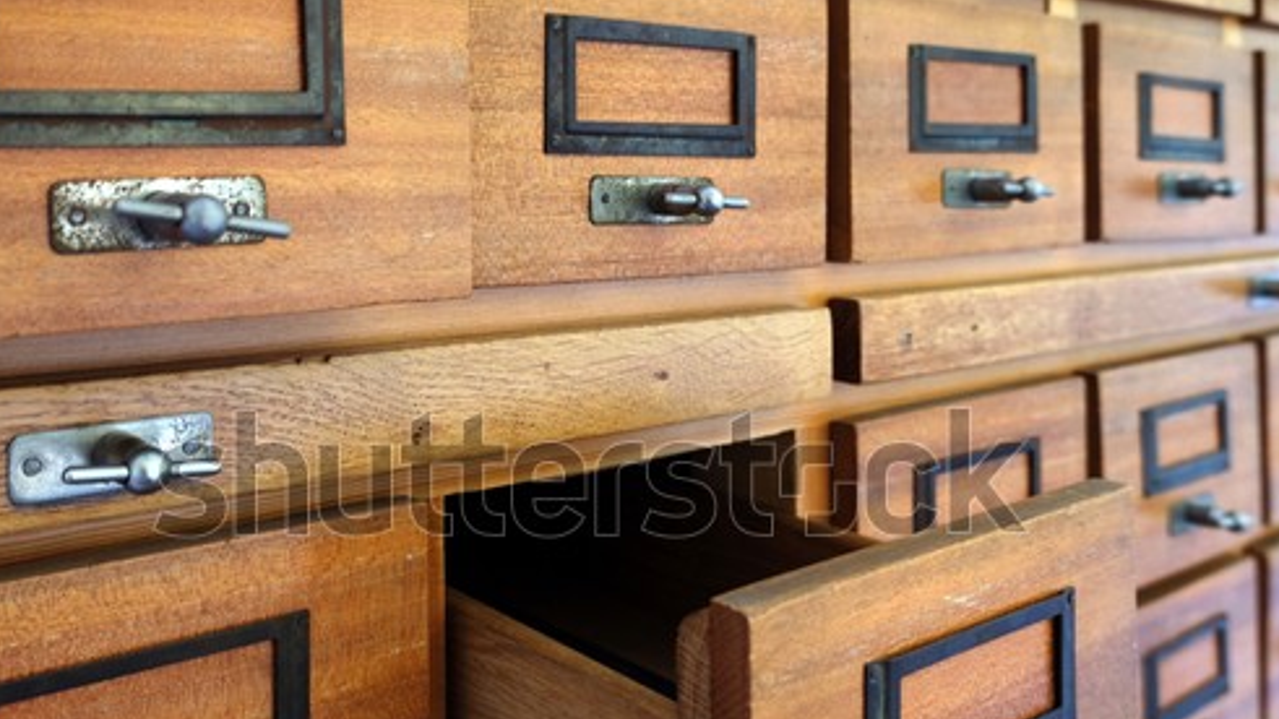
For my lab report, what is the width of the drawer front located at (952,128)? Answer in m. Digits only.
0.142
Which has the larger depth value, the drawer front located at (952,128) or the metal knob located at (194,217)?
drawer front
